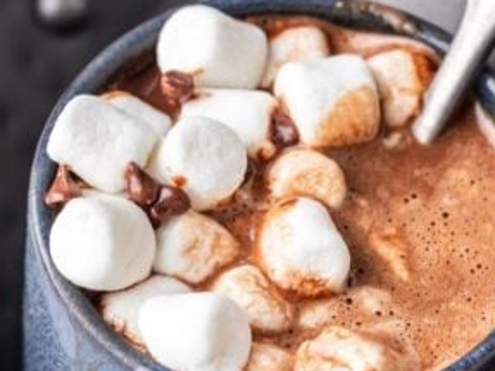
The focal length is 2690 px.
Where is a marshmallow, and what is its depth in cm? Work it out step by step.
Location: (347, 366)
Endpoints: (294, 364), (404, 368)
Apparent size = sqrt((404 - 294)^2 + (368 - 364)^2) = 110 px
Actual size ≈ 1.8 cm
Depth = focal length * actual size / apparent size = 2690 * 1.8 / 110 = 44.0 cm
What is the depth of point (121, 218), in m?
0.433
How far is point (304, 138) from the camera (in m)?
0.461
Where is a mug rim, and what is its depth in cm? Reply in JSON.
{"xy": [344, 16], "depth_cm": 47.3}
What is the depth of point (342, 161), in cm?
46.4
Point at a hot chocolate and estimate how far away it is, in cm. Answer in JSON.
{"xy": [295, 211], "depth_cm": 44.5}
